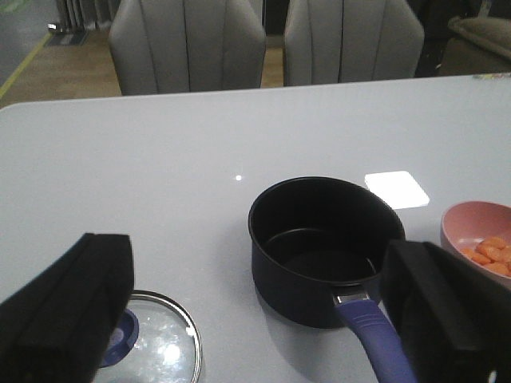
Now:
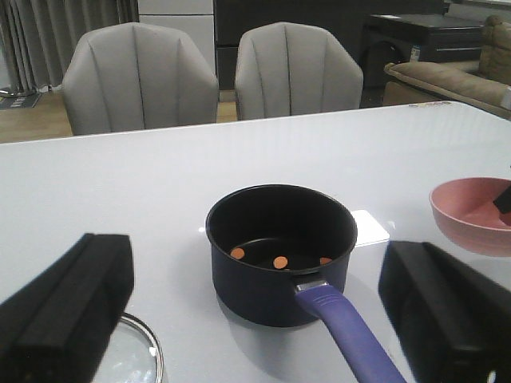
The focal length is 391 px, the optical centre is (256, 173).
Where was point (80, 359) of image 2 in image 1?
on the gripper
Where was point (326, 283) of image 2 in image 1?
[367, 297]
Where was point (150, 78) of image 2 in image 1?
[196, 30]
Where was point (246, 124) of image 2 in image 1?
[291, 92]
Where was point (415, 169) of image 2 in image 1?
[471, 156]
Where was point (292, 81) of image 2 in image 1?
[345, 37]
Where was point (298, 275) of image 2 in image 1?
[338, 286]
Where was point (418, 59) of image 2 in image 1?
[488, 13]
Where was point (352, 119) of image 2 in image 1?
[407, 89]
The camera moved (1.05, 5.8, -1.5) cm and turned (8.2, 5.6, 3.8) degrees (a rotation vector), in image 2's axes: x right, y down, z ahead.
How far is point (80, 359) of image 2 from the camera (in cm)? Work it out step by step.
Same point in image 1: it moves with the camera, so can't triangulate
Depth ~ 7.7 cm
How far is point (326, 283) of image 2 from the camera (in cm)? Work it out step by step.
Same point in image 1: (367, 297)
Lens distortion: small
Corrected for the turn = (367, 297) rotated by (-8.2, -5.6, -3.8) degrees = (342, 351)
Parallax in y = 351 - 283 = 68 px
Pixels from centre = 351 - 173 = 178 px
Depth = (focal length * move down - pixels from centre * move ahead) / parallax = (391 * 5.8 - 178 * (-1.5)) / 68 = (2267.8 - (-267)) / 68 = 2534.8 / 68 = 37.3 cm
